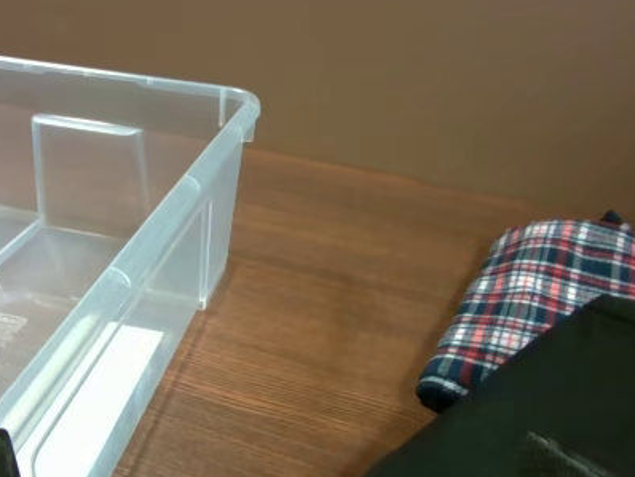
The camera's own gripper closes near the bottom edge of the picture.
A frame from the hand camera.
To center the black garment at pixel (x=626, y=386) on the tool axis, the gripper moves 160 millimetres right and 78 millimetres down.
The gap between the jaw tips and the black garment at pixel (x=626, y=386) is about 217 millimetres.
